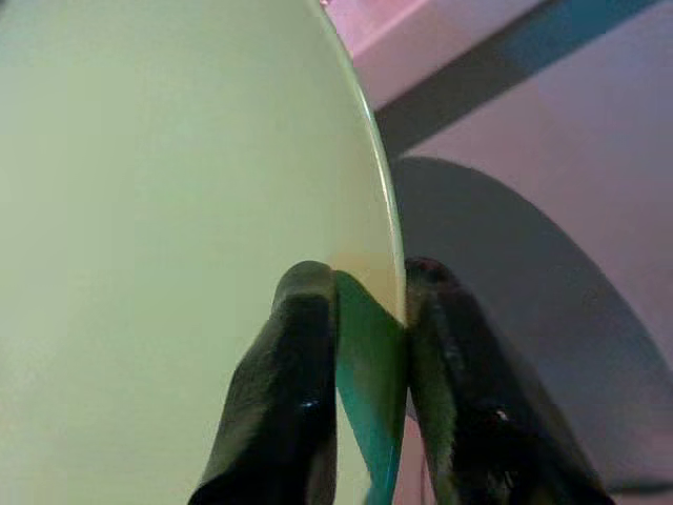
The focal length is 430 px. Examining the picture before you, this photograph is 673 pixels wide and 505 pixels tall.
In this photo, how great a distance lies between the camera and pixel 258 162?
0.118 meters

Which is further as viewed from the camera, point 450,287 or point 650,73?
point 650,73

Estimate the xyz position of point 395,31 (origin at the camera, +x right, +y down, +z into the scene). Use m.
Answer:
(0.032, -0.114, 0.222)

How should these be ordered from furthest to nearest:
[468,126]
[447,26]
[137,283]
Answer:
[468,126] > [447,26] > [137,283]

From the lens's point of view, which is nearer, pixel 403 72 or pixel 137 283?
pixel 137 283

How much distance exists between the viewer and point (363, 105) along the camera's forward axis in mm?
95

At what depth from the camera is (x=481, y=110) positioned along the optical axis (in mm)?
260

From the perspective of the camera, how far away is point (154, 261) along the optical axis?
135mm

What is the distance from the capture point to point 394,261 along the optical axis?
89 millimetres

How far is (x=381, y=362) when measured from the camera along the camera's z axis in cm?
8.7

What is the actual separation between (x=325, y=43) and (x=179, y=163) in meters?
0.059

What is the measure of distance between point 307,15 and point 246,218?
5.5cm

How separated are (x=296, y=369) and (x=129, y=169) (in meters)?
0.108

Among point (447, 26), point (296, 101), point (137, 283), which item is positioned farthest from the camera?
point (447, 26)

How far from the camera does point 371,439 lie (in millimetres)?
85

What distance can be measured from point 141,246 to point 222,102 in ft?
0.177

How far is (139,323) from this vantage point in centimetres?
13.7

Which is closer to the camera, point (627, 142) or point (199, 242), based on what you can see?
point (199, 242)

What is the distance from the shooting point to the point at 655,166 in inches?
10.70

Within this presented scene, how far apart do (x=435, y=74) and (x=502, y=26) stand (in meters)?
0.041

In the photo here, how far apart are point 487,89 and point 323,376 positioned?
0.776ft

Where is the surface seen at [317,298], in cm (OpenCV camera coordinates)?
(-0.3, 0.9, 7.6)

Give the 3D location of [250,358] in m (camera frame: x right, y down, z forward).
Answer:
(-0.014, 0.018, 0.069)
